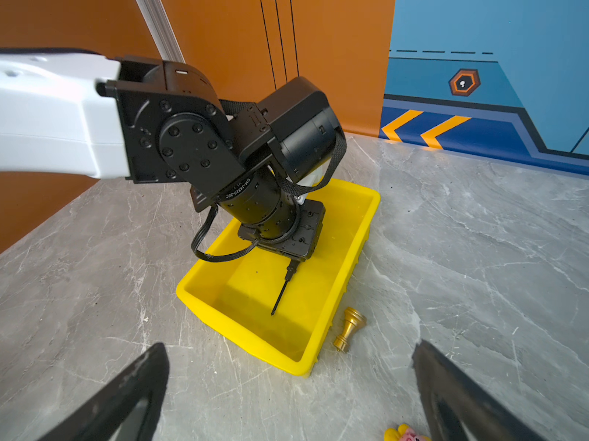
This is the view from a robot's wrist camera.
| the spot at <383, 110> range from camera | 53.9 cm |
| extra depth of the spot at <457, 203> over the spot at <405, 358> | 12.4 cm |
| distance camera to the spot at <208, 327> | 34.2 cm |
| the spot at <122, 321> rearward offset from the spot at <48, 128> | 23.6 cm |
